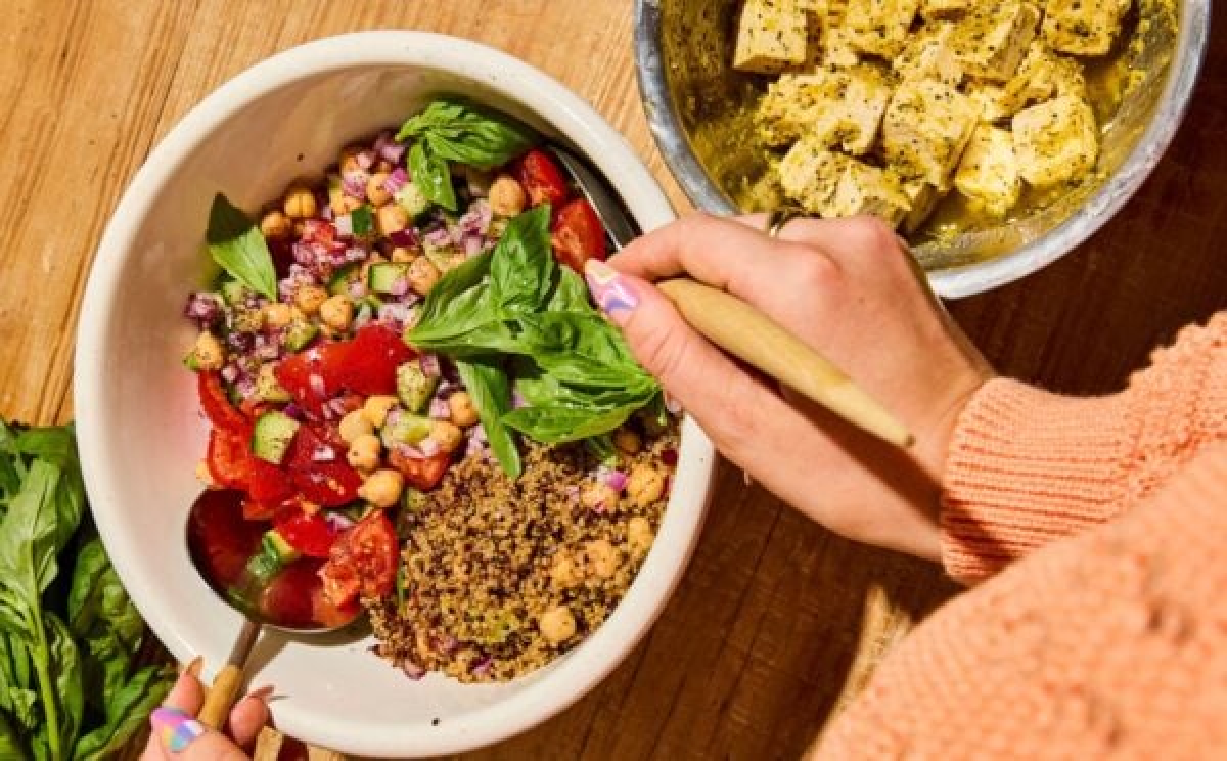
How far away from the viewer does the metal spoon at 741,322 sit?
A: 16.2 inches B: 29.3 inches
B: 29.3 inches
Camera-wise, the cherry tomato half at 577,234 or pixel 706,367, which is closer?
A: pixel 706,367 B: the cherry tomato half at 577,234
A: pixel 706,367
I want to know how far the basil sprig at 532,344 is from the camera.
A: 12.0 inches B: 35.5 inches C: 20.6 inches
B: 35.5 inches
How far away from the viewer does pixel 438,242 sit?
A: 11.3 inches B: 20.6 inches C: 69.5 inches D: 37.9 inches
D: 37.9 inches
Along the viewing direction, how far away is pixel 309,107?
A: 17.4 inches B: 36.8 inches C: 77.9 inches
B: 36.8 inches
